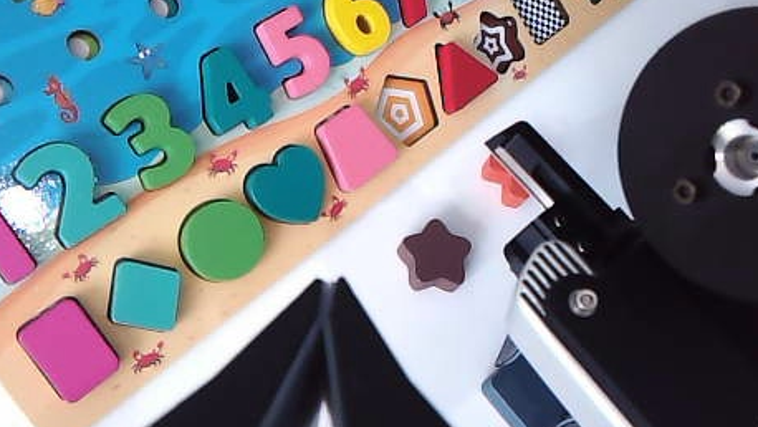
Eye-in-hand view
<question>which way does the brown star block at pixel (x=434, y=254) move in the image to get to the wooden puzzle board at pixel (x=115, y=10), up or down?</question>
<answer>up</answer>
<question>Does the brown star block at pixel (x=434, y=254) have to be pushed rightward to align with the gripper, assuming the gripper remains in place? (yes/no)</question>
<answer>no</answer>
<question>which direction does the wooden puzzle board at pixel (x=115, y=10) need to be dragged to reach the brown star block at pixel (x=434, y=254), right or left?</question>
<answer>right</answer>
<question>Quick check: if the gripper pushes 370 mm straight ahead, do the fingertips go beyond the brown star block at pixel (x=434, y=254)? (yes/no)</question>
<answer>yes</answer>
